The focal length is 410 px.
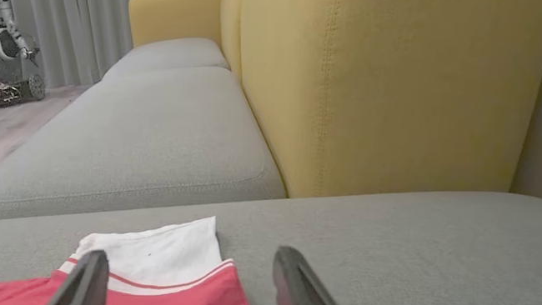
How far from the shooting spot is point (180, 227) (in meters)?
0.388

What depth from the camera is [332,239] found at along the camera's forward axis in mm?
404

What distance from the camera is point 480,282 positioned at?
1.133ft

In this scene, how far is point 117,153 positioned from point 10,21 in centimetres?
307.0

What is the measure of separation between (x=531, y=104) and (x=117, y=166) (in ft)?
1.980

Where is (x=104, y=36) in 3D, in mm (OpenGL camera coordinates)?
(-1448, 1026, -3599)

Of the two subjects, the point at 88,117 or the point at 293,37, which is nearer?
the point at 293,37

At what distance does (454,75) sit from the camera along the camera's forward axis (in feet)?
1.926

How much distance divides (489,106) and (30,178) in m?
0.694

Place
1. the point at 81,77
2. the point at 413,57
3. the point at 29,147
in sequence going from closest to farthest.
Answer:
1. the point at 413,57
2. the point at 29,147
3. the point at 81,77

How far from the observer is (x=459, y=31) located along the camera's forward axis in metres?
0.570

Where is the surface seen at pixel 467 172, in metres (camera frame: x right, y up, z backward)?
(0.270, -0.033, -0.642)

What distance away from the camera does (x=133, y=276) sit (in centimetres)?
31.7

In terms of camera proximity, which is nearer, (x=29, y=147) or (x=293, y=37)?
(x=293, y=37)

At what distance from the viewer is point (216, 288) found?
285 millimetres

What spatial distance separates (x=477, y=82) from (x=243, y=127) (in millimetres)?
429

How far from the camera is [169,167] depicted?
67.4cm

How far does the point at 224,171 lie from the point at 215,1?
233.2 cm

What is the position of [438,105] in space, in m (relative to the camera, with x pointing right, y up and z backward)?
(0.209, 0.056, -0.597)

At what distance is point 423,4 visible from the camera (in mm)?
557

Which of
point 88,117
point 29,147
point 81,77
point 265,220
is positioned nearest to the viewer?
point 265,220

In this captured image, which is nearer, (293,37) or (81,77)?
(293,37)

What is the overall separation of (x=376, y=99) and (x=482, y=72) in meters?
0.129
